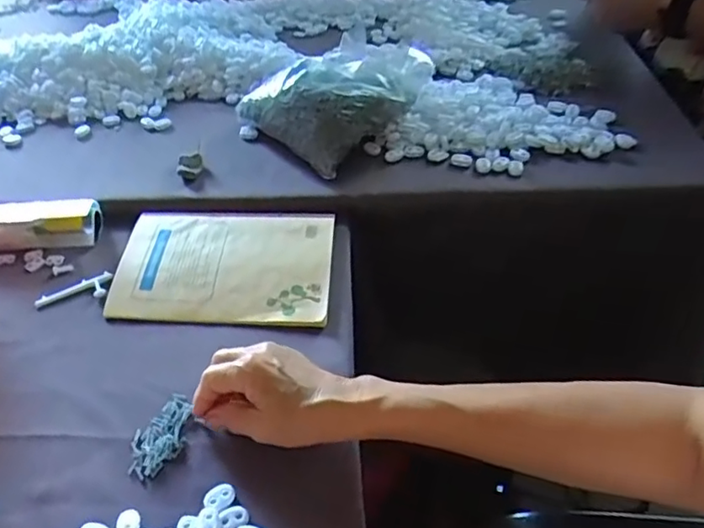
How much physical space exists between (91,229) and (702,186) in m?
0.64

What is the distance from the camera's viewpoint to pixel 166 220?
2.049ft

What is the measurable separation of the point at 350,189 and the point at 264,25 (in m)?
0.48

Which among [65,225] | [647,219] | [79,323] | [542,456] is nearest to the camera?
[542,456]

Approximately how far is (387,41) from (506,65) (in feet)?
0.65

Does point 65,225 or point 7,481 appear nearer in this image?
point 7,481

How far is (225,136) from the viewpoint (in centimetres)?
75.5

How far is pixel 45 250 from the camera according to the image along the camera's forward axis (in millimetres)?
612

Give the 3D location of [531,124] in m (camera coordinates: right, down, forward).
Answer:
(0.204, -0.161, 0.726)

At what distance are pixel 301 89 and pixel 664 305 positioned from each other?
0.54 meters

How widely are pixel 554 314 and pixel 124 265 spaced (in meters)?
0.56

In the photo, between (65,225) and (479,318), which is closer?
(65,225)

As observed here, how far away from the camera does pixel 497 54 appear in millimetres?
880

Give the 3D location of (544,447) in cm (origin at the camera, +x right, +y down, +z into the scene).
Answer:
(12.1, 11.8, 39.9)

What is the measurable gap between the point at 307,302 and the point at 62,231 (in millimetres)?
297

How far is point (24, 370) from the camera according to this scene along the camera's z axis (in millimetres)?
500

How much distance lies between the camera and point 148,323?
0.54 m

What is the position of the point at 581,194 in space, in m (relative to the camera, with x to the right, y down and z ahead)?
(0.237, -0.072, 0.662)

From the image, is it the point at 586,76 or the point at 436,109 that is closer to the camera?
the point at 436,109

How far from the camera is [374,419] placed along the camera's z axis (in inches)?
16.08

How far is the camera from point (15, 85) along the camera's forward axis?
32.06 inches

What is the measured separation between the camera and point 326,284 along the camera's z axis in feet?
1.86

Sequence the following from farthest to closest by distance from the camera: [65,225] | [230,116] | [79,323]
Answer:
[230,116]
[65,225]
[79,323]
